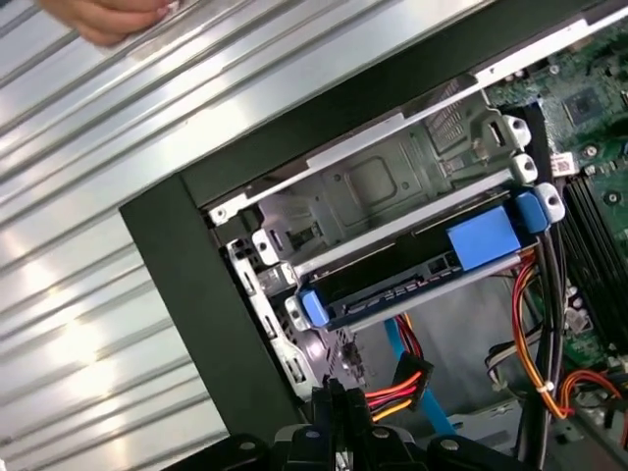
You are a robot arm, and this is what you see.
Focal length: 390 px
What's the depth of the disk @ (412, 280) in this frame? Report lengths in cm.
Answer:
18.2
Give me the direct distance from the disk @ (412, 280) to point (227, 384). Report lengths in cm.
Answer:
9.9
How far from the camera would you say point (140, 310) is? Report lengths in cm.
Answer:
37.6
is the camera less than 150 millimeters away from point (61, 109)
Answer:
No
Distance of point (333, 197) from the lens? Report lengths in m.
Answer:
0.332
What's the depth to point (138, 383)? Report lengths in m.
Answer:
0.383
